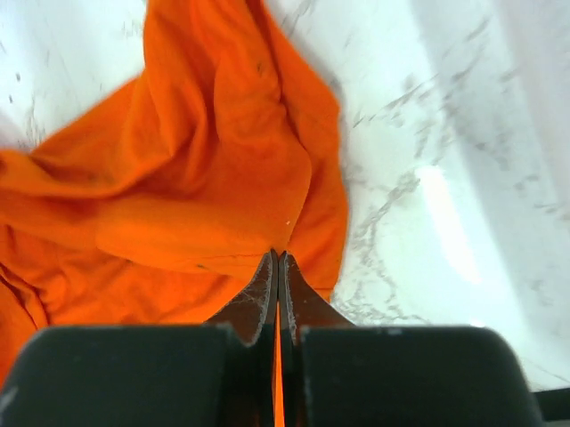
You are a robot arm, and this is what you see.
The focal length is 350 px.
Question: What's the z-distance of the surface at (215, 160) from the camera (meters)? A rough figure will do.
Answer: 0.26

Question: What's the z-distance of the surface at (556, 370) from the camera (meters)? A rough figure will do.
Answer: 0.22

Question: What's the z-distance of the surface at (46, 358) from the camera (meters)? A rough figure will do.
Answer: 0.03

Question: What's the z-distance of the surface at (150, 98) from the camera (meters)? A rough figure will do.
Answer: 0.26

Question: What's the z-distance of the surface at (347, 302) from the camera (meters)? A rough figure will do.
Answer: 0.26

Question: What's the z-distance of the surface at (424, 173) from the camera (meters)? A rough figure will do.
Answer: 0.23

